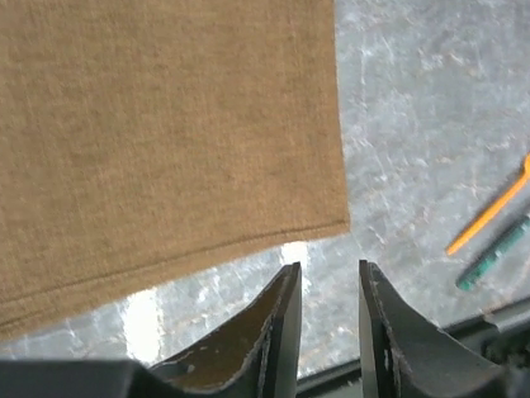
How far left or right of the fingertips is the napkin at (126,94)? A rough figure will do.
The left/right gap between the gripper fingers and the napkin at (126,94) measures 11 cm to the left.

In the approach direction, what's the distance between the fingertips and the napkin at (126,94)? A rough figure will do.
The gripper's remaining advance to be level with the napkin at (126,94) is 13 cm.

